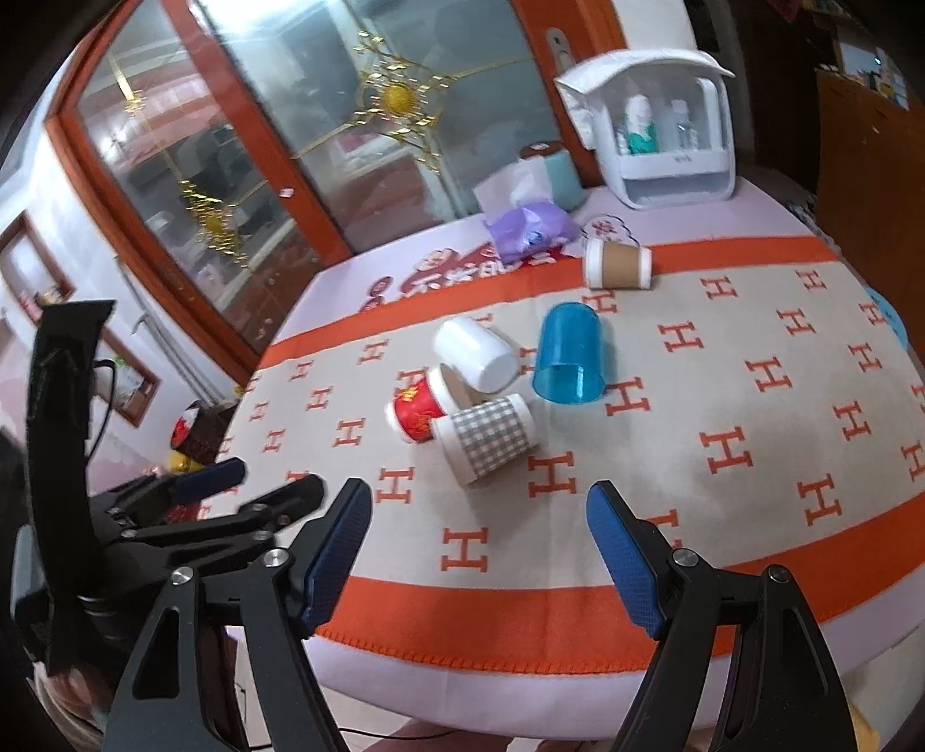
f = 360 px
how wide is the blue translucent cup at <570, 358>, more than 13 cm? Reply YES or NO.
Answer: NO
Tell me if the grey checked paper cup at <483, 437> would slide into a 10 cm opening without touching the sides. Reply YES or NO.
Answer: YES
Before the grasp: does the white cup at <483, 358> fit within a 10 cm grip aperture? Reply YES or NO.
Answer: YES
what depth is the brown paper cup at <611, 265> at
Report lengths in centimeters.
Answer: 41
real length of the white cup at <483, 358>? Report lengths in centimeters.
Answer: 11
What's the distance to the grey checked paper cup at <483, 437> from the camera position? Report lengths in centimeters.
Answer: 32
